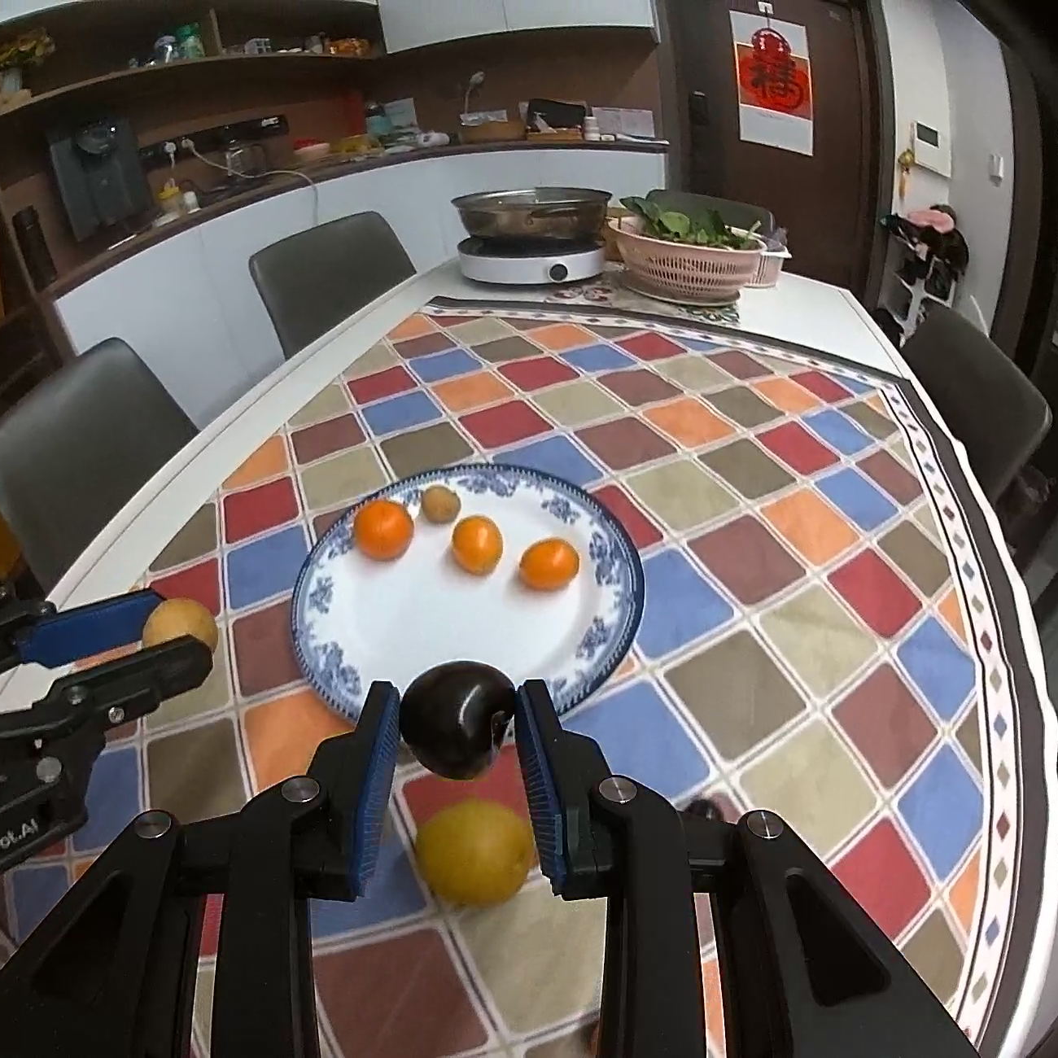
1. To place the dark glossy plum at (x=456, y=719) at the tan fruit at (x=181, y=623), which direction across the image would it travel, left or right?
Left.
2. would the plate at (x=441, y=618) travel farther from the camera or closer to it on its way to the tan fruit at (x=181, y=623)?
Closer.
3. The dark glossy plum at (x=456, y=719) wider than 40 mm?
Nope.
4. Horizontally in the image, is the plate at (x=441, y=618) on the left or the right of the tan fruit at (x=181, y=623)?
Right.
